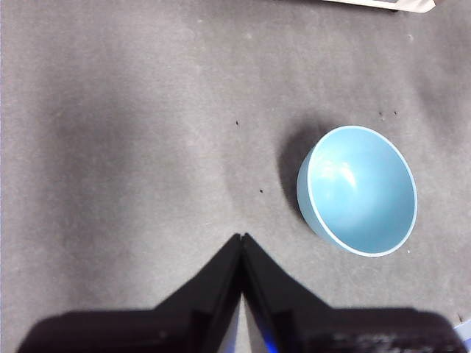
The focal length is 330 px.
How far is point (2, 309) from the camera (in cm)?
23.1
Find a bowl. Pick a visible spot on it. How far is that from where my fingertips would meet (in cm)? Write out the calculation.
Where the fingertips would meet: at (243, 257), depth ≈ 12.3 cm
Bowl: at (357, 193), depth ≈ 35.5 cm
Forward = object depth − fingertip depth = 35.5 − 12.3 = 23.2 cm
Right of the fingertips ≈ 12.2 cm
Down from the fingertips ≈ -1.3 cm
Straight-line distance = √(forward² + right² + down²) = √(23.2² + 12.2² + (-1.3)²) = 26.2 cm
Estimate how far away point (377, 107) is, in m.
0.409
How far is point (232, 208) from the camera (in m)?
0.310
